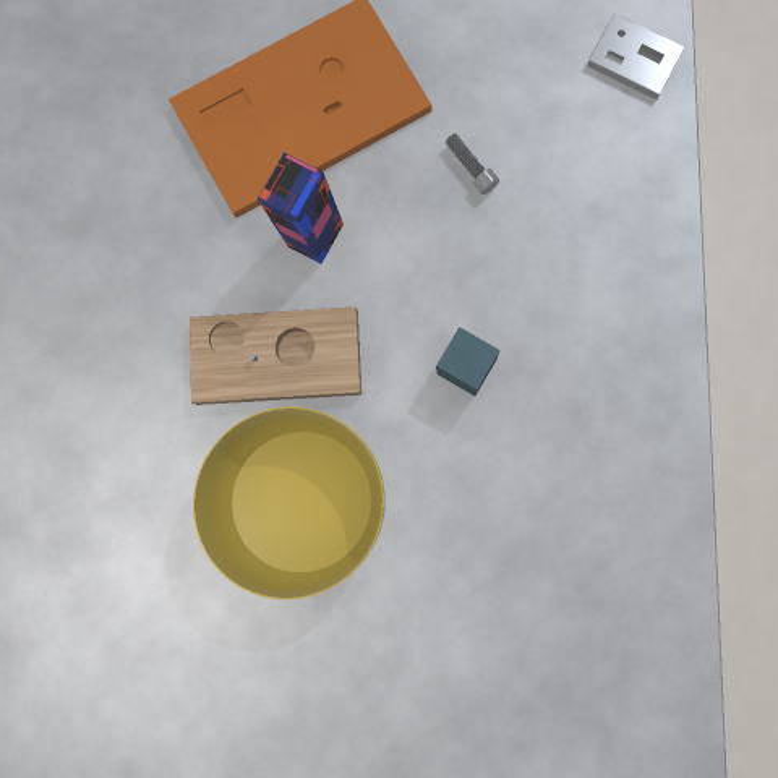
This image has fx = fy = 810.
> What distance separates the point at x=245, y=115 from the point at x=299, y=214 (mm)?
164
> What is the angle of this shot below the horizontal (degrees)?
81
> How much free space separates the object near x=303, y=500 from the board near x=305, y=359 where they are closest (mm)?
17
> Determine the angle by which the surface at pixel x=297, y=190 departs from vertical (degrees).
90
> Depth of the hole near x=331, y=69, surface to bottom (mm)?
3
